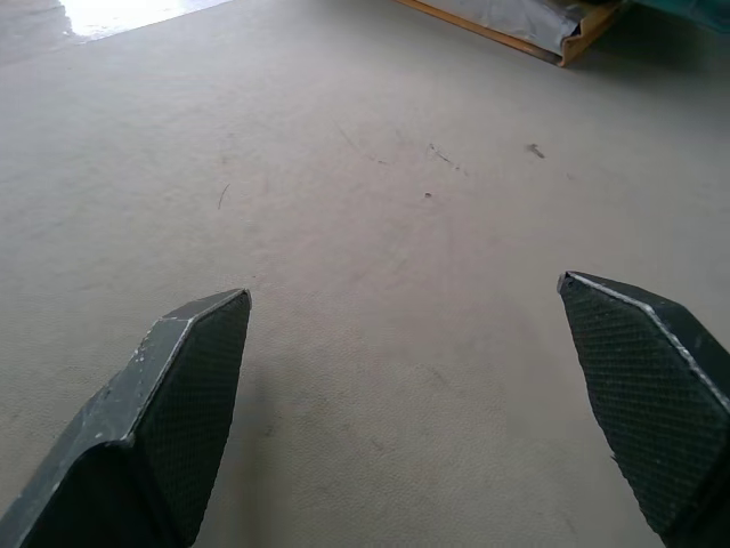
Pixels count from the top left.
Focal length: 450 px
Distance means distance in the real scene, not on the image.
what is distance between the point at (x=295, y=244) and the point at (x=349, y=80)
Roughly is fine. Write numbers in words.

Ten centimetres.

Estimate the real-world distance between the point at (x=430, y=287) and the point at (x=378, y=122). Roughly is fine. Write numbers in words.

Eight centimetres.

For this image, determine the depth of the point at (x=378, y=122). Roughly is fine. Write numbers in words.

Seventeen centimetres.

Tell me how far into the scene the point at (x=436, y=425) sits, measured from the camera. Roughly is fine. Write numbers in words.

Ten centimetres.

i need the depth for the point at (x=430, y=287)
Roughly is fine. Write numbers in words.

Twelve centimetres.

Is it more than 9.3 centimetres from the camera to the point at (x=295, y=244)? (Y/N)

Y.

